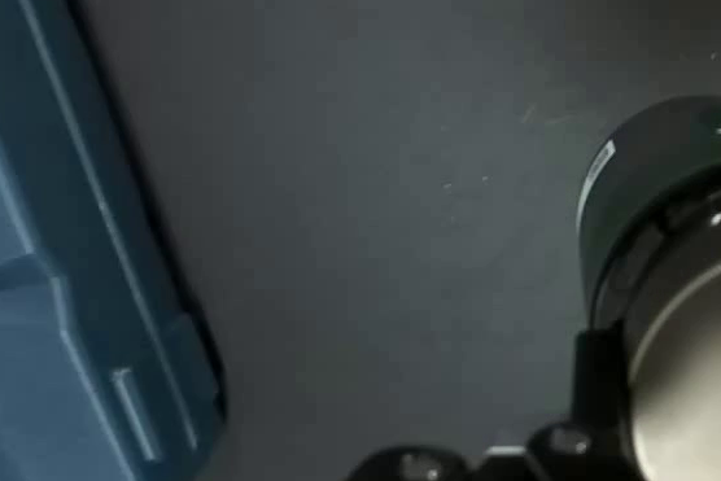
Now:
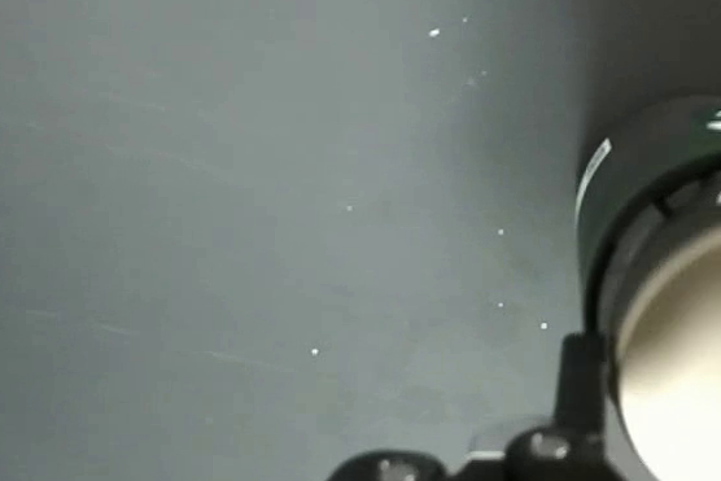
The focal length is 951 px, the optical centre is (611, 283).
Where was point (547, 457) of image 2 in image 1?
on the gripper
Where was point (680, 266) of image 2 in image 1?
moved
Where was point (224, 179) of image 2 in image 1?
out of view
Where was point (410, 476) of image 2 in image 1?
on the gripper
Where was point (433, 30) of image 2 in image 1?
out of view
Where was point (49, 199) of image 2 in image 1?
out of view
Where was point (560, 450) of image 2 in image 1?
on the gripper
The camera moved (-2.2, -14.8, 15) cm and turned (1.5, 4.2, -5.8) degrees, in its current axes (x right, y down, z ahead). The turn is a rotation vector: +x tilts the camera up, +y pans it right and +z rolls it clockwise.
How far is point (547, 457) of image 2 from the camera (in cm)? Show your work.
Same point in image 1: it moves with the camera, so can't triangulate
Depth by eye ≈ 11.9 cm
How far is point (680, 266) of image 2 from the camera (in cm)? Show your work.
Same point in image 1: it moved, so can't triangulate
Depth by eye ≈ 14.8 cm
